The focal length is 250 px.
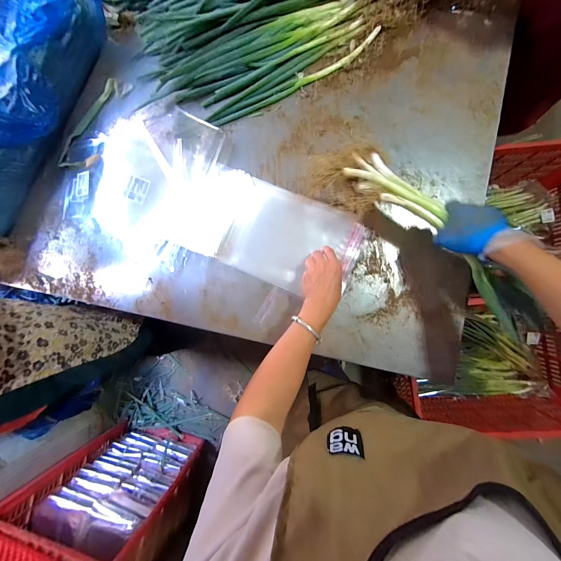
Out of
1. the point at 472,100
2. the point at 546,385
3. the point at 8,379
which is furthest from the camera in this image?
the point at 546,385

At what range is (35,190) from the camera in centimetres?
65.5

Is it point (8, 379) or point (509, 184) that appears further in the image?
point (509, 184)

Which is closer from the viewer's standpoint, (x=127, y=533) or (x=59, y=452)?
(x=127, y=533)

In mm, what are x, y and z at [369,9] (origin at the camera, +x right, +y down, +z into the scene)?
(195, -595, 552)

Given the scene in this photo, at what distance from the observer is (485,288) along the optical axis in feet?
1.50

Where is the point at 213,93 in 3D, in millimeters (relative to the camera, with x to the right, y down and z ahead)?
(-160, -442, 597)

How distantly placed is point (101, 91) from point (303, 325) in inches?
29.83

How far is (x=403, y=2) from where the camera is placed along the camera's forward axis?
1.797ft

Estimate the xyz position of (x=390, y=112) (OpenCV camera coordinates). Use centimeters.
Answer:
(24.3, -37.0, 55.5)

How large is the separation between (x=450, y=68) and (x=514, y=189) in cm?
106.0

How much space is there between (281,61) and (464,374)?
56.58 inches

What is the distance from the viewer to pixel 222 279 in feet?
1.90

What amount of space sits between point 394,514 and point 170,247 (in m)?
0.58

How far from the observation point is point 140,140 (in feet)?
1.96

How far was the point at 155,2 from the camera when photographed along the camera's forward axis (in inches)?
23.58

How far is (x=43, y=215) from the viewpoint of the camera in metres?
0.65

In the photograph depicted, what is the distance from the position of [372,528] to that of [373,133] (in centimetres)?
64.6

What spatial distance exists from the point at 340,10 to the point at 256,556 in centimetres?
90.4

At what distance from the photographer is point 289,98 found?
1.917ft

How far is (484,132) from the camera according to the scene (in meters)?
0.53

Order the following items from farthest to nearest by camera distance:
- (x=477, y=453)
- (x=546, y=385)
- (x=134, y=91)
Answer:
1. (x=546, y=385)
2. (x=134, y=91)
3. (x=477, y=453)
